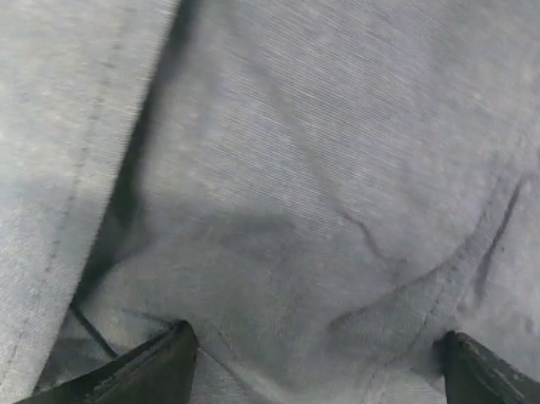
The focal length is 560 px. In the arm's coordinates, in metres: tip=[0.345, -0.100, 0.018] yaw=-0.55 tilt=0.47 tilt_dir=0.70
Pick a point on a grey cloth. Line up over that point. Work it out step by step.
Grey cloth: pixel (520, 138)
Going straight down, the gripper lands at: (313, 327)
Error right in the image ≈ 0.052 m
Error up in the image ≈ 0.051 m
Image right, in the arm's axes = (cos(yaw), sin(yaw)) = (cos(-0.55), sin(-0.55)) = (0.853, -0.523)
Image up, in the arm's axes = (-sin(yaw), cos(yaw)) = (0.523, 0.853)
Move = error right × image right + error up × image up = 0.052 × (0.853, -0.523) + 0.051 × (0.523, 0.853) = (0.071, 0.016) m
Target = tip + move = (0.345, -0.100) + (0.071, 0.016) = (0.416, -0.084) m
Distance to move = √(0.071² + 0.016²) = 0.073 m
Already lined up (within 0.02 m)? 0.073 ≥ 0.02, so no
